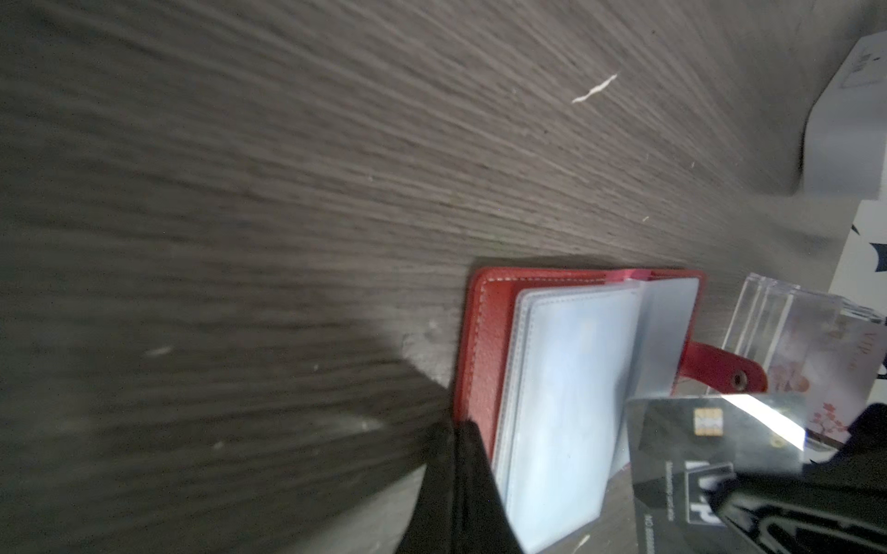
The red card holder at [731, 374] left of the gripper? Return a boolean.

False

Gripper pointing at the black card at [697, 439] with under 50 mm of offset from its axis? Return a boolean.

False

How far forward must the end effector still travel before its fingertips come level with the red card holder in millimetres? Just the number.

48

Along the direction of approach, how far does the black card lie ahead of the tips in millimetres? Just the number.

12

